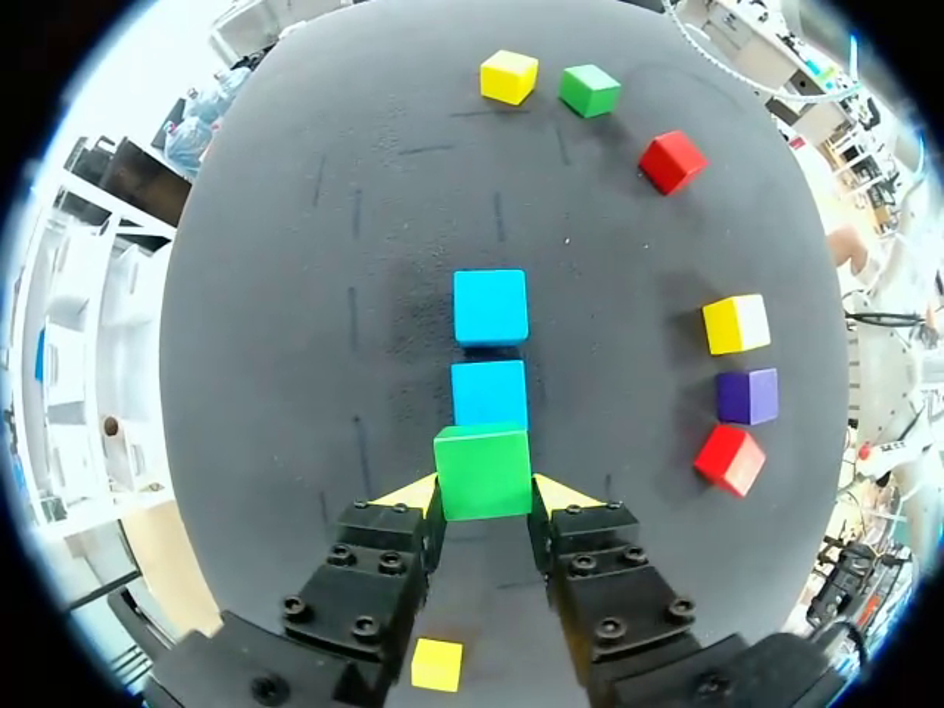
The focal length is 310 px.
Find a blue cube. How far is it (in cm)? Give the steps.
Position in the image: (490, 298)
Opposite edges: (489, 270), (492, 345)
Size in pixels = sqrt((492 - 489)^2 + (345 - 270)^2) = 75 px
True size: about 3.2 cm
Depth = focal length * true size / size in pixels = 310 * 3.2 / 75 = 13.2 cm
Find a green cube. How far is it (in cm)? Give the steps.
Position in the image: (483, 460)
Opposite edges: (439, 475), (530, 467)
Size in pixels = sqrt((530 - 439)^2 + (475 - 467)^2) = 91 px
True size: about 3.0 cm
Depth = focal length * true size / size in pixels = 310 * 3.0 / 91 = 10.2 cm
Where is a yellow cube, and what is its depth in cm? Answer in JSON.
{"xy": [735, 320], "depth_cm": 12.9}
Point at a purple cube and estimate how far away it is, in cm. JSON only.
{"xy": [748, 401], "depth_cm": 12.5}
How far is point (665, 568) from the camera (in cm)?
14.8
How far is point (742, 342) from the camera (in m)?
0.126
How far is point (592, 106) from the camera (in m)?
0.151
